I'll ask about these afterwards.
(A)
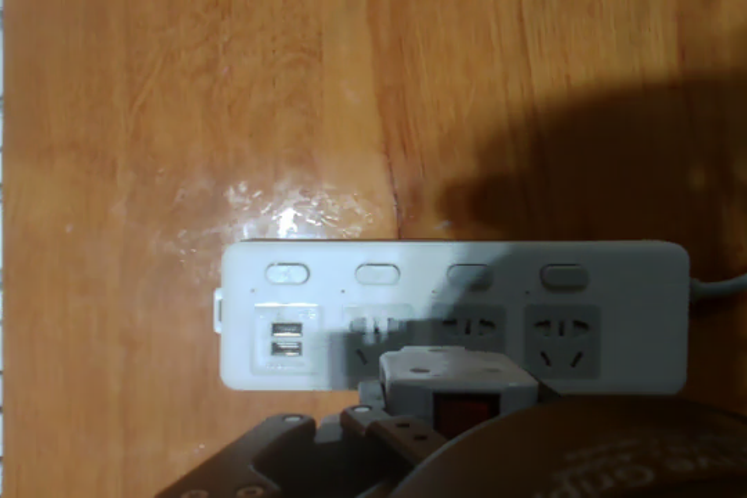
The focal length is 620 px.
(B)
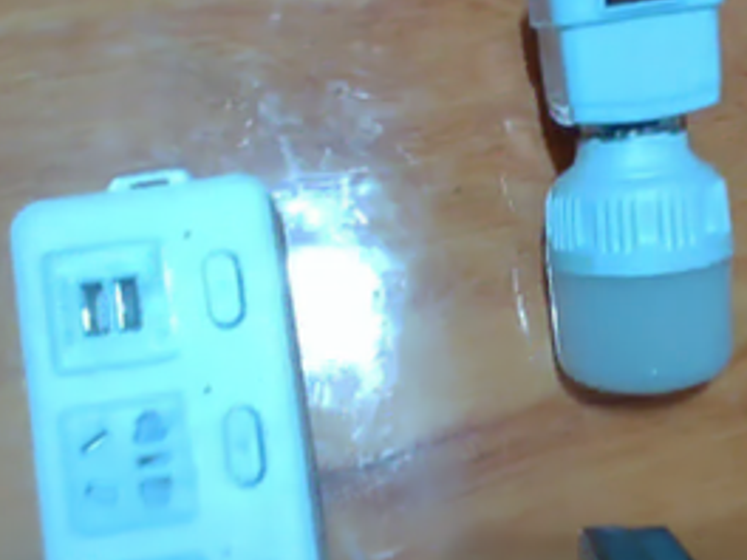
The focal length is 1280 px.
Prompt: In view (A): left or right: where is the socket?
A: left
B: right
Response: B: right

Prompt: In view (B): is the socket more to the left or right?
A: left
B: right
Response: A: left

